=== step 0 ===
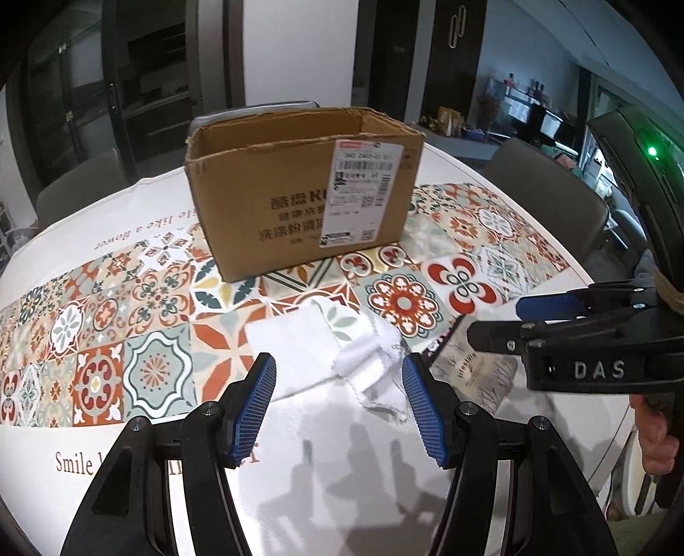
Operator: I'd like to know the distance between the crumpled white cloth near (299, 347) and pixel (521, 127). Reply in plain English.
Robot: About 398.0 cm.
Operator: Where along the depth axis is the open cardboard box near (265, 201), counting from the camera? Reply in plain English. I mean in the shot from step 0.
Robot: The camera is 22.3 cm from the open cardboard box near (265, 201).
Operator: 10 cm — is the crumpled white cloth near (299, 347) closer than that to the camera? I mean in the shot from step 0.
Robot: No.
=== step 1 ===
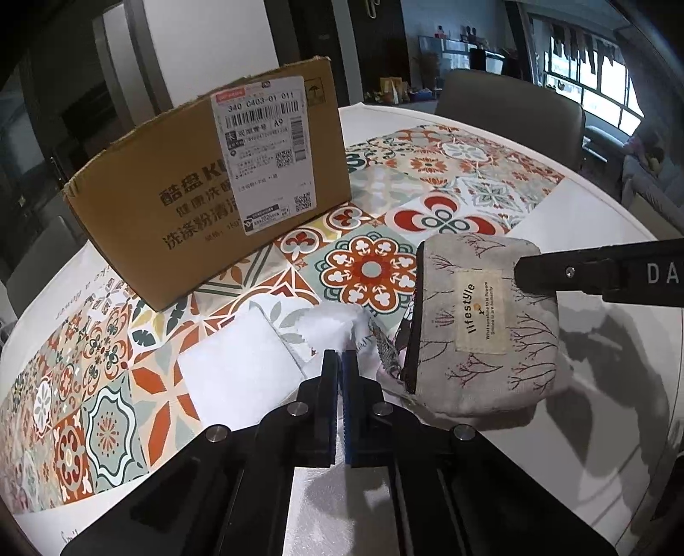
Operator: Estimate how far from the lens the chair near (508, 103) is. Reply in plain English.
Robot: Approximately 35.5 cm.
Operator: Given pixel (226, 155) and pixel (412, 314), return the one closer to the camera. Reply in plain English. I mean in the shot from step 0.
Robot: Pixel (226, 155), by the look of it.
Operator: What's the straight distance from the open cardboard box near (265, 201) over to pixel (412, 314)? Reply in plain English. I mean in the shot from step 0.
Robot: Roughly 18.5 cm.
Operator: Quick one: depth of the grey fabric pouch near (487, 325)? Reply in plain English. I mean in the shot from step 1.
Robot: About 11.6 cm from the camera.
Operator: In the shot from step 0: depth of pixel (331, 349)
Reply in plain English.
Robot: 23.8 cm from the camera.
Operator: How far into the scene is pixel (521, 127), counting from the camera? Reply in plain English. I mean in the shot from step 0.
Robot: Close to 237.7 cm.
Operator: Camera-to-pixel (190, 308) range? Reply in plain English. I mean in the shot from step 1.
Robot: It's 20.7 cm away.
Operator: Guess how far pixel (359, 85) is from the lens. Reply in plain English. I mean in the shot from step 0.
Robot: Looks like 277.6 cm.
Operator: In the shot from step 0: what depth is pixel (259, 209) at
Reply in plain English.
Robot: Close to 22.7 cm.
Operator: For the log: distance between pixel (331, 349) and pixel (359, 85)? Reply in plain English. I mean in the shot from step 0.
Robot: Around 382.4 cm.
